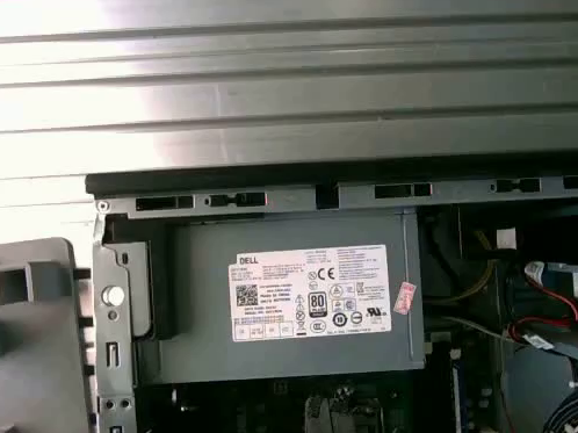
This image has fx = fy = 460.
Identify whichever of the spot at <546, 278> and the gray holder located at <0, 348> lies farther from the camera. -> the gray holder located at <0, 348>
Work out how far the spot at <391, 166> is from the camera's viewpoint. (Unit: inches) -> ~8.5 in
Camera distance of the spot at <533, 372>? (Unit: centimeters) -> ~36.4 cm
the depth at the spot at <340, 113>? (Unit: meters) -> ~0.388 m
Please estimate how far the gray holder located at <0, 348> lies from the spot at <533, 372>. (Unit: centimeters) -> ~43.4 cm
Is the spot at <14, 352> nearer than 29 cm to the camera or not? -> no
